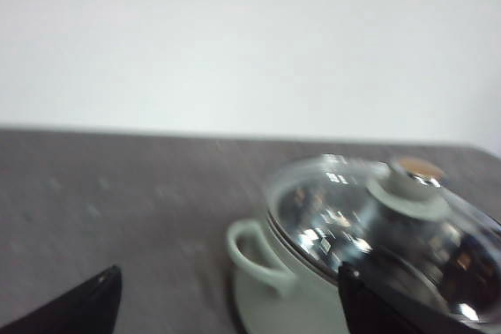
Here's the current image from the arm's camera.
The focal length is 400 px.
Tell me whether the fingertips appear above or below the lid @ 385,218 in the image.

In the image, the fingertips are below the lid @ 385,218.

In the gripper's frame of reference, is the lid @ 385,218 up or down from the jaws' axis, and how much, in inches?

Go 2.8 inches down.

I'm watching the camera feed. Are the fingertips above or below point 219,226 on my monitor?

The fingertips appear below point 219,226 in the image.

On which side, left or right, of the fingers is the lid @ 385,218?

From what I can see, right.

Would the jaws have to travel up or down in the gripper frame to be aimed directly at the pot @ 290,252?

The gripper should go down.

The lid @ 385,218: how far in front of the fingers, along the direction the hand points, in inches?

I'd say 8.4 inches.

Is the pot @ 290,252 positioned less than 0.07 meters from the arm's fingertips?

No.

